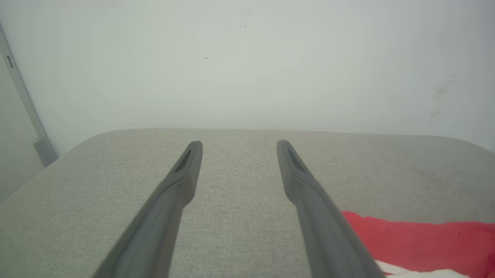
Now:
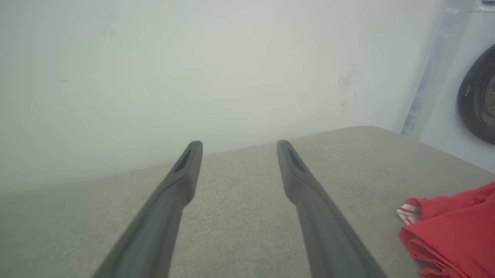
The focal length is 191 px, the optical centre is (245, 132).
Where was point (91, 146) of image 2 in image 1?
[212, 108]
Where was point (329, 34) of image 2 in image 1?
[433, 38]
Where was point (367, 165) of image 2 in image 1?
[448, 164]
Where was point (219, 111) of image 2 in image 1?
[309, 96]
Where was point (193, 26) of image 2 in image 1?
[306, 23]
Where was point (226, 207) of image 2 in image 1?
[320, 162]
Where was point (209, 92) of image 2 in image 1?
[305, 79]
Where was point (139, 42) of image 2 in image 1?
[263, 34]
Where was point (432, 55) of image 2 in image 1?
out of view
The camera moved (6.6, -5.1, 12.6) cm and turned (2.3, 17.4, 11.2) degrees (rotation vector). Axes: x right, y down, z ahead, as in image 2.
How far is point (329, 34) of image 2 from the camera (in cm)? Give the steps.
In image 1: (433, 38)
Lens distortion: too large to triangulate
Estimated depth ≈ 60.0 cm
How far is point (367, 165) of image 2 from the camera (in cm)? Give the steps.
In image 1: (448, 164)
Lens distortion: too large to triangulate
Estimated depth ≈ 37.0 cm
